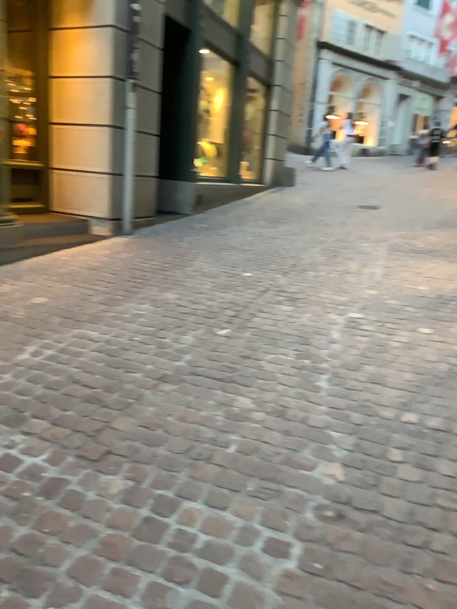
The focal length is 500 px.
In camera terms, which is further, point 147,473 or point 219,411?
point 219,411

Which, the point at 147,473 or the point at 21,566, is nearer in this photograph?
the point at 21,566

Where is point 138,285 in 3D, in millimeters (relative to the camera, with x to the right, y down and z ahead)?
(-692, -95, 3873)

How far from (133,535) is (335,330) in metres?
2.00

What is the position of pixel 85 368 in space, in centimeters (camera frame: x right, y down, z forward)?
(-72, 36, 254)

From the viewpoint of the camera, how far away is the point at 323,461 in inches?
74.9

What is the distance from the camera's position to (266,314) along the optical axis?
3.43 m

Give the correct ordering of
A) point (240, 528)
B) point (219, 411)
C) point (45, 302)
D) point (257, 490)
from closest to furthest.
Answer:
point (240, 528) < point (257, 490) < point (219, 411) < point (45, 302)

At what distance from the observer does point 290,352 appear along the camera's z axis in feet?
9.39

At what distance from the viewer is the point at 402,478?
1.83m

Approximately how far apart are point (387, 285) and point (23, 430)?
3.12 meters

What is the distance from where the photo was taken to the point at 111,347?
2797 millimetres

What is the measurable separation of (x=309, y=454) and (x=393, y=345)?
1.29 meters

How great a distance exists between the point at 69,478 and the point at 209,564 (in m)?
0.61

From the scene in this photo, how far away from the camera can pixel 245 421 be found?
215 cm

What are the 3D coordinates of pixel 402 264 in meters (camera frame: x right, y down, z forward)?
(1.69, -0.33, 4.85)

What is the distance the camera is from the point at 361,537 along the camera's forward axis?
155 centimetres

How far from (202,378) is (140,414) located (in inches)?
17.1

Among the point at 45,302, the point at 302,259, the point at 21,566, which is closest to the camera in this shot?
the point at 21,566

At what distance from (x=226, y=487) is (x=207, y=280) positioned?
248cm

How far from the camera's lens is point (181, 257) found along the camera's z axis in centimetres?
474

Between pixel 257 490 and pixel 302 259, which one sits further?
pixel 302 259

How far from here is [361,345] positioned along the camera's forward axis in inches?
118
